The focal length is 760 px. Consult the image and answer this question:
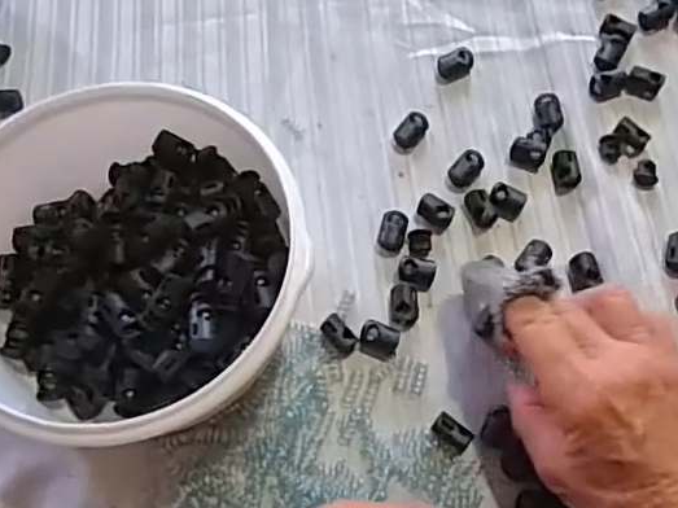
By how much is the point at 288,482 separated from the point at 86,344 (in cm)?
11.5

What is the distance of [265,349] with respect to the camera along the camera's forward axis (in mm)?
319

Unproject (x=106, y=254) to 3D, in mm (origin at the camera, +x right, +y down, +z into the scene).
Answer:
(-112, 0, 371)

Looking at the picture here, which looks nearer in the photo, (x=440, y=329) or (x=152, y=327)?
(x=152, y=327)

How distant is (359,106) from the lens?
1.444 ft

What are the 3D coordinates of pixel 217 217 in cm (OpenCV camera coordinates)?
(-5.7, -1.7, 35.8)

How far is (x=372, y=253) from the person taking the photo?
0.41 metres

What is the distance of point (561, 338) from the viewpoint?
12.56 inches

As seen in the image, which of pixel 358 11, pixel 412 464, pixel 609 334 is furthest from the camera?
pixel 358 11

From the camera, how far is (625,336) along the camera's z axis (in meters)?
0.33

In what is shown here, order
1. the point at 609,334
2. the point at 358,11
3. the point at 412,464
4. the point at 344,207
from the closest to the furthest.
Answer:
1. the point at 609,334
2. the point at 412,464
3. the point at 344,207
4. the point at 358,11

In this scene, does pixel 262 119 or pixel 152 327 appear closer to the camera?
pixel 152 327

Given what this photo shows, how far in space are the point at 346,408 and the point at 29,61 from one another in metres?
0.28

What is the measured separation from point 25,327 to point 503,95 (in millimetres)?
286

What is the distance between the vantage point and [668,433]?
301mm

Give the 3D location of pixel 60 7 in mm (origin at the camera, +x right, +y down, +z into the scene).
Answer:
(-170, -151, 472)

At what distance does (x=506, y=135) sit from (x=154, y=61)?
210 mm

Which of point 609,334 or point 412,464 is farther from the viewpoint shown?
point 412,464

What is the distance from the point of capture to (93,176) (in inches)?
16.20

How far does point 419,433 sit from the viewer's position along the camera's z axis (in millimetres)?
372

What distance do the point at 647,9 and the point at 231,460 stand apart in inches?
13.86

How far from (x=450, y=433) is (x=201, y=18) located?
286 millimetres

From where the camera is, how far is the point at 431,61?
0.45 meters
